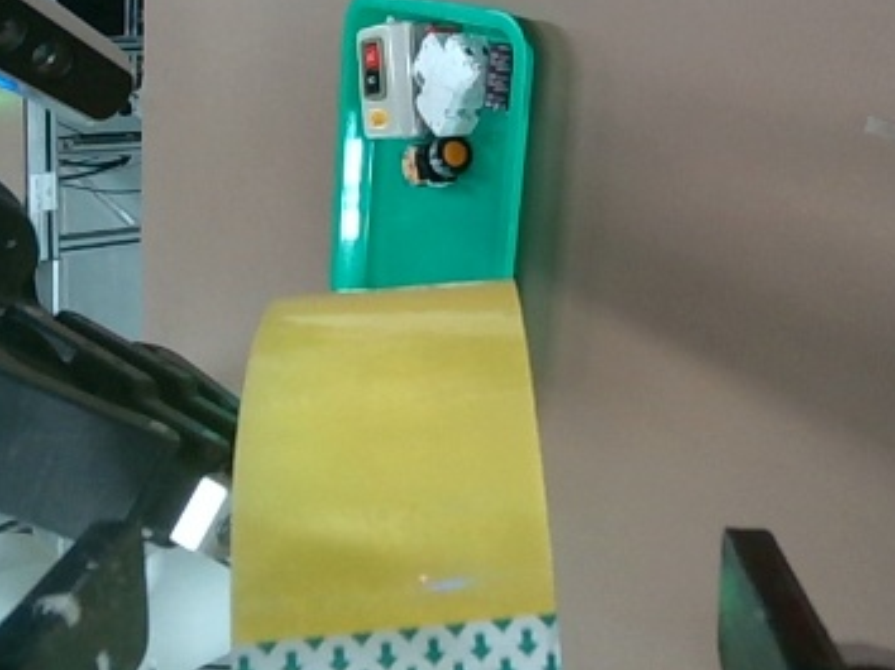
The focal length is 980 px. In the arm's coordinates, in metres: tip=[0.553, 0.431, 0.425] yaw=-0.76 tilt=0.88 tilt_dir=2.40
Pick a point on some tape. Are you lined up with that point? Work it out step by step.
Tape: at (398, 663)
Where the gripper would land if lowered straight down: (445, 549)
Gap right in the image ≈ 0.007 m, after correcting for the viewing angle (in raw pixels, the point is left of the landing spot)
Gap up in the image ≈ -0.011 m
Image right, in the arm's axes = (cos(yaw), sin(yaw)) = (cos(-0.76), sin(-0.76)) = (0.725, -0.689)
Image up, in the arm's axes = (-sin(yaw), cos(yaw)) = (0.689, 0.725)
Move = gap right × image right + gap up × image up = 0.007 × (0.725, -0.689) + (-0.011) × (0.689, 0.725) = (-0.003, -0.013) m
Goal = tip + move = (0.553, 0.431) + (-0.003, -0.013) = (0.550, 0.418) m
Distance to move = √((-0.003)² + (-0.013)²) = 0.013 m
Lined up (within 0.02 m)? 0.013 < 0.02, so yes
